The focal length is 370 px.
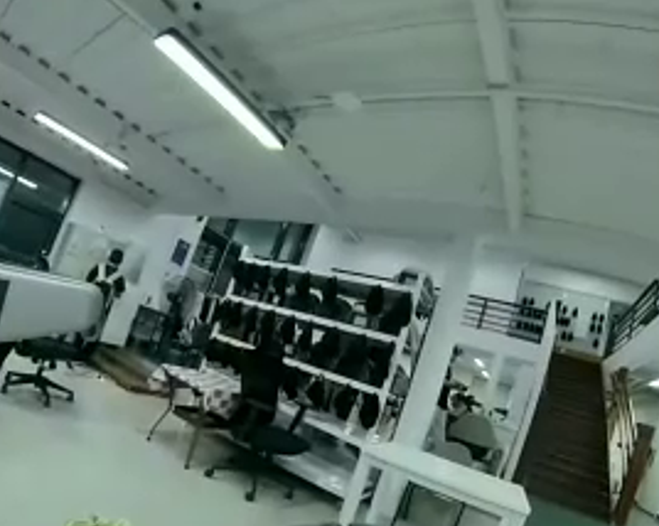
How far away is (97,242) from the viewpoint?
468.1cm

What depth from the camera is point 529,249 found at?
3.099 meters

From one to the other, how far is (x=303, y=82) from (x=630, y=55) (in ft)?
6.743

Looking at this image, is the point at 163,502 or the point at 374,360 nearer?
the point at 163,502

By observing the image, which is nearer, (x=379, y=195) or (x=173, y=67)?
(x=173, y=67)

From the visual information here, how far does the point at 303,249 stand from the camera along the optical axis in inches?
220.58

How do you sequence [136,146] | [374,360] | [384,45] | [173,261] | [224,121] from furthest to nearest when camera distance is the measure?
1. [173,261]
2. [136,146]
3. [224,121]
4. [374,360]
5. [384,45]

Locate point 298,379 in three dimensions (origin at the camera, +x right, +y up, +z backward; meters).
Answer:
(-0.276, -1.014, -3.125)

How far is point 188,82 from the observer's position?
3.029m

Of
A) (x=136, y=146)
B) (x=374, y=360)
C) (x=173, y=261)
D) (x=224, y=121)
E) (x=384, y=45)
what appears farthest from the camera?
(x=173, y=261)

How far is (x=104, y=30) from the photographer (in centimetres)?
257.8

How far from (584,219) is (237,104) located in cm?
286.7

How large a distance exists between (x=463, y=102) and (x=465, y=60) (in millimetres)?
346

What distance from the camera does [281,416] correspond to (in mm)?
3024

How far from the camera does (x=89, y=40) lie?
107.17 inches

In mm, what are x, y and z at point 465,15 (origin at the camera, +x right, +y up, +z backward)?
(677, 1302, -1752)

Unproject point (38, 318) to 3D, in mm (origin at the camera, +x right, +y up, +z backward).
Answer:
(-131, -19, -142)

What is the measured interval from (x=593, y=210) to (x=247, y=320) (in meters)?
3.257

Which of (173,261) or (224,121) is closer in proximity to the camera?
(224,121)

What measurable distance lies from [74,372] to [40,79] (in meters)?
3.235

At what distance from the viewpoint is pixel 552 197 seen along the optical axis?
2792 mm

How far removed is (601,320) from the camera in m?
4.000

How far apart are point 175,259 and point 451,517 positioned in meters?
4.815
